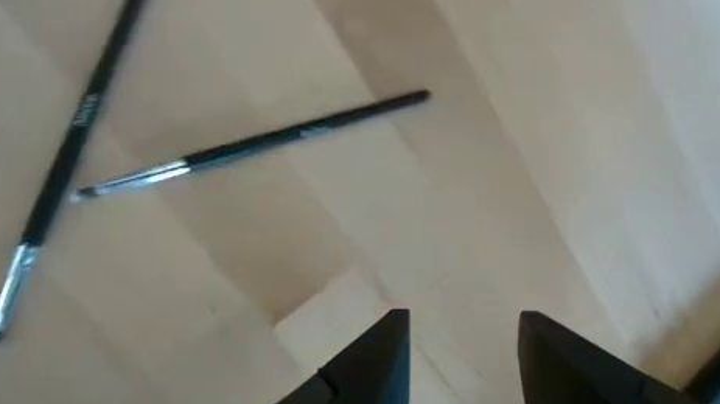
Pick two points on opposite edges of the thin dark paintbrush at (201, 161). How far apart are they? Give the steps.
Actual size ≈ 14.3 cm
Edges: (71, 198), (428, 98)
Apparent size = √((428 - 71)² + (198 - 98)²) = 371 px
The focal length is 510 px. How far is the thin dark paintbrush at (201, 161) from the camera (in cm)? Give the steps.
Distance from the camera = focal length · actual size / apparent size = 510 · 14.3 / 371 = 19.7 cm
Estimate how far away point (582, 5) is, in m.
0.25
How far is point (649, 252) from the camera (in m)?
0.28
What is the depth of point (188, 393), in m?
0.20
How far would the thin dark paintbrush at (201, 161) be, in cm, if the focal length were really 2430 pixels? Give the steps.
Distance from the camera = focal length · actual size / apparent size = 2430 · 14.3 / 371 = 93.7 cm
